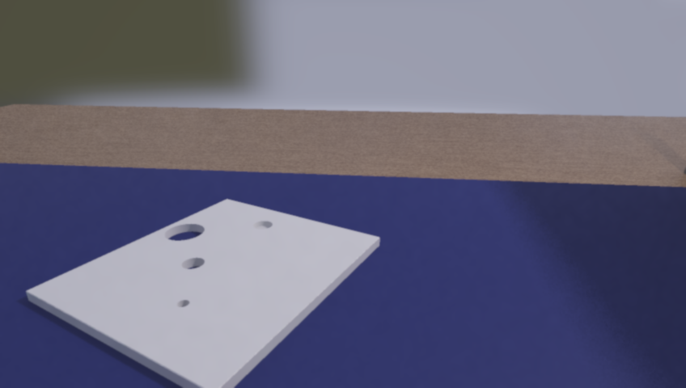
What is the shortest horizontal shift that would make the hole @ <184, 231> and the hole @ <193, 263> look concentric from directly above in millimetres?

66

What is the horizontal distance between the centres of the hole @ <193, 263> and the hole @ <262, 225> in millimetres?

88

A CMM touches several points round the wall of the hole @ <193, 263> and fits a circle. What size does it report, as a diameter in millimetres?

19

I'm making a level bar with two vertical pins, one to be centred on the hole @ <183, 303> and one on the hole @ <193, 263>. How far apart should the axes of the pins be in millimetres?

58

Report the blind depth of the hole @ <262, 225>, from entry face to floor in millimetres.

6

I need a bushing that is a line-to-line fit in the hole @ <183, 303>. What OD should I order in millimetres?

9

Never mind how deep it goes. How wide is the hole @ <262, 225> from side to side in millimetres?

20

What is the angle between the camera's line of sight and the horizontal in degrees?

21

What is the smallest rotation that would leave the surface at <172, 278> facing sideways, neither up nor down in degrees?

90

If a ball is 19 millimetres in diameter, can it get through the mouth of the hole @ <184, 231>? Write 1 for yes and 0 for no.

1

